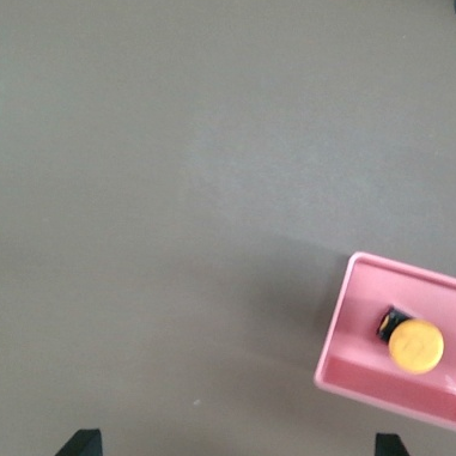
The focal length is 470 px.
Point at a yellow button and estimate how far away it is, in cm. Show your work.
Position in the image: (415, 345)
Edges: (397, 326), (436, 365)
Size in pixels = sqrt((436 - 397)^2 + (365 - 326)^2) = 55 px
Actual size ≈ 3.9 cm
Distance = focal length * actual size / size in pixels = 470 * 3.9 / 55 = 33.3 cm
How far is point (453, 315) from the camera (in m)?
0.407
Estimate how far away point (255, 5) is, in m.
0.403
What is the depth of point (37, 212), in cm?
44.3
